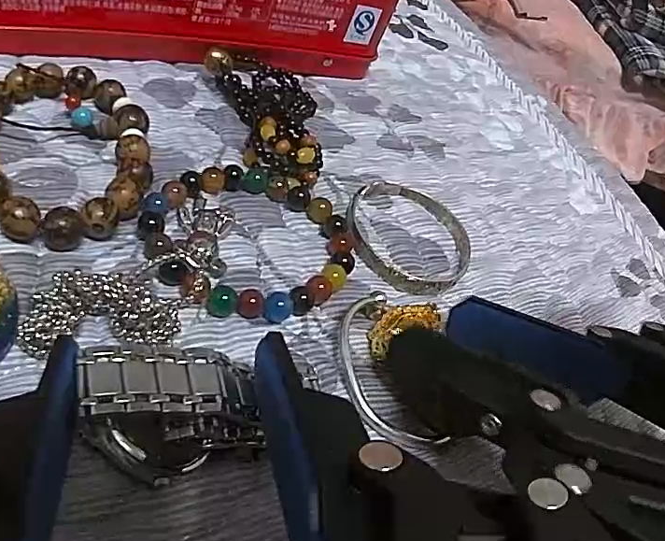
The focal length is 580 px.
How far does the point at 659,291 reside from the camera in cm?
26.8

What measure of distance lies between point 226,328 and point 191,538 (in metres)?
0.06

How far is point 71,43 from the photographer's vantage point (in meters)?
0.19

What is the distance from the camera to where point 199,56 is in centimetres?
22.5

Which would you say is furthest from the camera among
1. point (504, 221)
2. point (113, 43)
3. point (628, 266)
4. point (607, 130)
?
point (607, 130)

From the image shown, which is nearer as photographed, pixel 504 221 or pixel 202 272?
pixel 202 272

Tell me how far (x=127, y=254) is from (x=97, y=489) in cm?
6.7

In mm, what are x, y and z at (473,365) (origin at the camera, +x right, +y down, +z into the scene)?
(35, 23, 136)

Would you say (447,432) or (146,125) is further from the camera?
(146,125)

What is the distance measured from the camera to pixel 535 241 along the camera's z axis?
246 mm

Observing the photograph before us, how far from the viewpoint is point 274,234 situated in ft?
0.59

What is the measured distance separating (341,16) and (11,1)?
5.58 inches

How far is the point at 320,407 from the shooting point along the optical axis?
10.0cm

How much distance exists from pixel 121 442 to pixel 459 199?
6.84 inches

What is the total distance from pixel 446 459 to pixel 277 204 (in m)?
0.10

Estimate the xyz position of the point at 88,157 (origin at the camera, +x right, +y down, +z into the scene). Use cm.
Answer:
(-7.7, -3.6, 16.7)

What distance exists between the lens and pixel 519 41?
0.91 metres

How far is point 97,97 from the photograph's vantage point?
0.588ft

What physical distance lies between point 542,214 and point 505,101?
0.11 m

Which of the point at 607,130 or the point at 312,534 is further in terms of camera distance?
the point at 607,130

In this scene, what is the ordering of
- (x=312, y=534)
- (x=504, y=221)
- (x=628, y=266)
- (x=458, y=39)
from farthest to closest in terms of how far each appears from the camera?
1. (x=458, y=39)
2. (x=628, y=266)
3. (x=504, y=221)
4. (x=312, y=534)

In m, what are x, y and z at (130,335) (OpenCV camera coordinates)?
(-0.048, 0.016, 0.132)

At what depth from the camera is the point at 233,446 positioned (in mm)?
123
